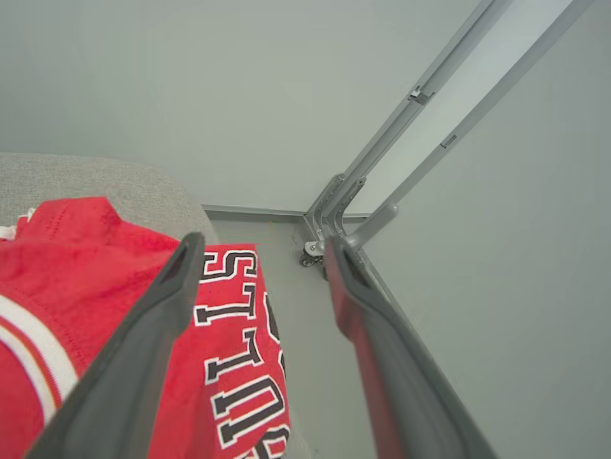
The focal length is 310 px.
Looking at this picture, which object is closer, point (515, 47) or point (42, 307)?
point (42, 307)

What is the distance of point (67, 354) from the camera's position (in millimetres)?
140

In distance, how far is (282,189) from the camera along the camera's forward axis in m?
0.822

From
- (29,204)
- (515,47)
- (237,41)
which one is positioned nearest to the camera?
(29,204)

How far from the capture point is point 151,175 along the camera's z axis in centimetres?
34.6

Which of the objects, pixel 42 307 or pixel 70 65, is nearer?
pixel 42 307

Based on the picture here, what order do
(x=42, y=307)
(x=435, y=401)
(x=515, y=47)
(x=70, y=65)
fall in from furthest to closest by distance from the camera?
1. (x=515, y=47)
2. (x=70, y=65)
3. (x=42, y=307)
4. (x=435, y=401)

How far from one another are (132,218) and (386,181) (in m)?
0.709

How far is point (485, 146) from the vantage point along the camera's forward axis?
0.684 m

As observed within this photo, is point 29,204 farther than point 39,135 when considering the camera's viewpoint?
No

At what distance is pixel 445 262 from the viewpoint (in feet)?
2.410

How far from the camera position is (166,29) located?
1.435ft

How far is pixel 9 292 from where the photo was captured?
5.56 inches

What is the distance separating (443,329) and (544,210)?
12.18 inches

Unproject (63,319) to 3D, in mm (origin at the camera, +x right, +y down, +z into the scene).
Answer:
(-128, 48, 150)

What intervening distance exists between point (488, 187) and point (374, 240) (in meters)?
0.302

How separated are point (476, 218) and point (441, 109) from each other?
267mm

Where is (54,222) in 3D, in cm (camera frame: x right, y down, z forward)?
(-15.9, -0.5, 17.8)

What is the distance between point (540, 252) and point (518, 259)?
0.120ft

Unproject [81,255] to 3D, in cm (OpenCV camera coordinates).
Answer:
(-13.6, 1.6, 17.4)

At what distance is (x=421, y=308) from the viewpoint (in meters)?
0.772

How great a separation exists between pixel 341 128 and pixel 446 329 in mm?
509

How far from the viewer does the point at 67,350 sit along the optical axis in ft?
0.464
